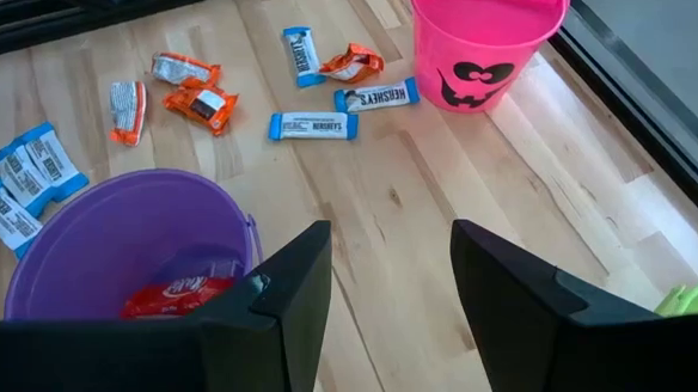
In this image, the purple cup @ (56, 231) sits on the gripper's left.
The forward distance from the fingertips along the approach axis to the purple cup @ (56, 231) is 13.1 centimetres.
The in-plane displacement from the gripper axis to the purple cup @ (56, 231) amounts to 21.7 centimetres to the left and 7.0 centimetres down.
